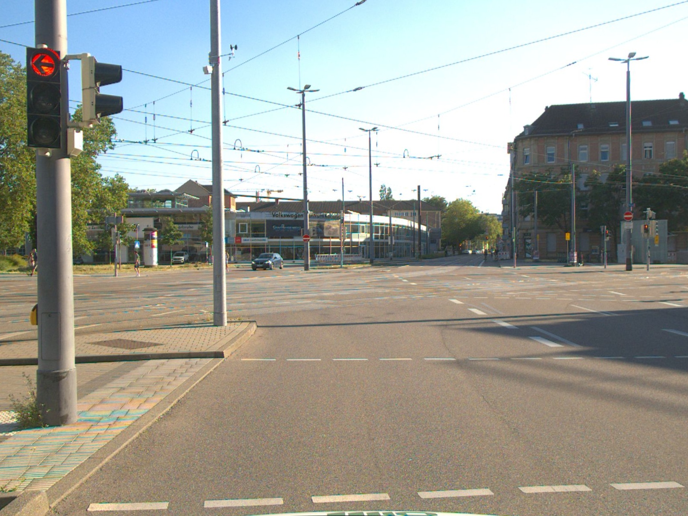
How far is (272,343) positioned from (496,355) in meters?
3.80

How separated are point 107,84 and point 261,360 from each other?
16.4 ft

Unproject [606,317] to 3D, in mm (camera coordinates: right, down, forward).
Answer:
(6540, 1429, 17289)

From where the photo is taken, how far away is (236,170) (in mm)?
33793

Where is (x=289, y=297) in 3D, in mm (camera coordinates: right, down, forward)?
(-1853, 1297, 23728)

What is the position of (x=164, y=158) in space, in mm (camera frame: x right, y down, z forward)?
(-7502, -3974, 28916)

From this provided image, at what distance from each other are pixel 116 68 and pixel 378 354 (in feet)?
20.3

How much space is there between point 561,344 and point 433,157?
65.4 ft

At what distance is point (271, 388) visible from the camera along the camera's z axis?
799 cm

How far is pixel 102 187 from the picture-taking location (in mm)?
75165

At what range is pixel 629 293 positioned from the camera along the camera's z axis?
25356 millimetres

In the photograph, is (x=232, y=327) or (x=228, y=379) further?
(x=232, y=327)

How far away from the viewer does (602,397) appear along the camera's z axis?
7.75 meters

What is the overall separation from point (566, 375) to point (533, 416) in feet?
9.21

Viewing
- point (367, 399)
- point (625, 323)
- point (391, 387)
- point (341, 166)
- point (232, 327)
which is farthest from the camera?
point (341, 166)

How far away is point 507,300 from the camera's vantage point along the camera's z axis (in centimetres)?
2209

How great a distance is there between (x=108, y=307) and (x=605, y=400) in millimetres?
15584

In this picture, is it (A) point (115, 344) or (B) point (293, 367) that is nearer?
(B) point (293, 367)

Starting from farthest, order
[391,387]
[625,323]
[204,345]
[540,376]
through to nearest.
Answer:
1. [625,323]
2. [204,345]
3. [540,376]
4. [391,387]

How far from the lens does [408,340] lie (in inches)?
501

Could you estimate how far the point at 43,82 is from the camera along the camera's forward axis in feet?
18.9

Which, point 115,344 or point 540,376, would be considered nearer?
point 540,376

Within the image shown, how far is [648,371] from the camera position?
31.4ft
